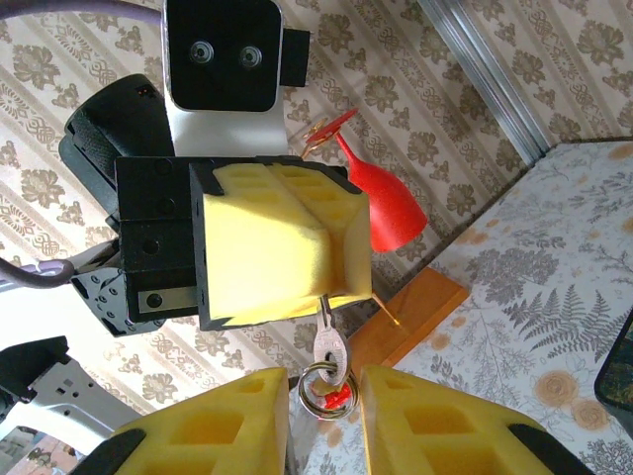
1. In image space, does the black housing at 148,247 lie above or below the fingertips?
Above.
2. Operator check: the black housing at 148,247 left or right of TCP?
Left.
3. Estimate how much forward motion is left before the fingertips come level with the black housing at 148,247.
0.066 m.
